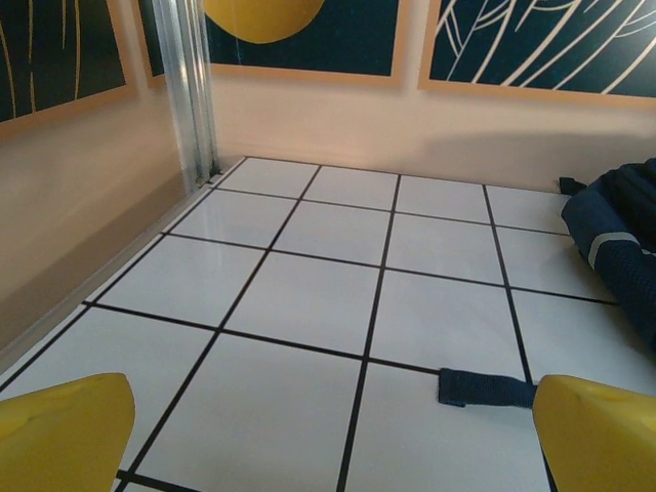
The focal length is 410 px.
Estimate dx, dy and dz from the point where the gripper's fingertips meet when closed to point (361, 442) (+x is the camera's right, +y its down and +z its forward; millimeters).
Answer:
(17, 67, 116)

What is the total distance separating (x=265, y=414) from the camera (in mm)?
221

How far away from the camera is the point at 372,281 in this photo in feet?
1.060

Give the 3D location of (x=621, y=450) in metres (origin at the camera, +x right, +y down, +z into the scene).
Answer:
(0.051, 0.035, 0.069)

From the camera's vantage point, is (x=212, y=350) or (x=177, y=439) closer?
(x=177, y=439)

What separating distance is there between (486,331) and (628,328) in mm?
104

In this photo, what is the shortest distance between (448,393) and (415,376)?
0.069 ft

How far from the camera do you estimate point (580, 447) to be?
0.261 feet

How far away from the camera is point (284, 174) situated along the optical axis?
48.9 cm

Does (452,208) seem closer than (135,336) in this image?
No

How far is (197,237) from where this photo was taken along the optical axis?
0.369m

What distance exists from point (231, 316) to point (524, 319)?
0.689 ft

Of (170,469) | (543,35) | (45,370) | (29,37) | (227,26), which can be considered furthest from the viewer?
(227,26)

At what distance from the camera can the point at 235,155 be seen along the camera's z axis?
542 millimetres

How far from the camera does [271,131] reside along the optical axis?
0.513m

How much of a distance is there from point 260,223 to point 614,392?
338 mm

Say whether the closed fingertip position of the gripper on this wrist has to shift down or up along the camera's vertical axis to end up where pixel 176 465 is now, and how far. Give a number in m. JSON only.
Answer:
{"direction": "down", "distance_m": 0.072}

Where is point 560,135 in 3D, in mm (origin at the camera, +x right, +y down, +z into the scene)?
(256, -123, 439)

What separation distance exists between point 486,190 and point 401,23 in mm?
206

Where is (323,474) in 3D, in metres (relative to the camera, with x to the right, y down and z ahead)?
(-0.001, 0.109, 0.195)

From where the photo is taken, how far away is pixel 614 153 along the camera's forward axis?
436mm

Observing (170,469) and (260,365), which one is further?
(260,365)

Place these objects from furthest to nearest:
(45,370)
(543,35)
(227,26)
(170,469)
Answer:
(227,26) > (543,35) > (45,370) > (170,469)

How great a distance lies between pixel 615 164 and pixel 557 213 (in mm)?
93

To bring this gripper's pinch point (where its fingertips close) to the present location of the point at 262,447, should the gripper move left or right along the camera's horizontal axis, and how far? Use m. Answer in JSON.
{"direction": "left", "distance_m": 0.034}

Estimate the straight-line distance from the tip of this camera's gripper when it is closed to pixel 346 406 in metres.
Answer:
0.144

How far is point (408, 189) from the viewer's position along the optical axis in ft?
1.527
